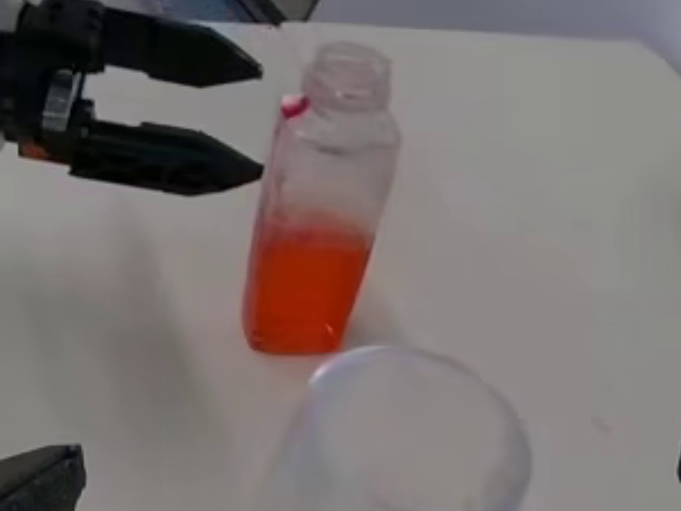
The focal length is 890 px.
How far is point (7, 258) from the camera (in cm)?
48.9
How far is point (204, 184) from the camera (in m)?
0.391
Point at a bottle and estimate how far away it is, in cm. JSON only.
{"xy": [335, 141], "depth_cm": 37.8}
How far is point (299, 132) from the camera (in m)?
0.367
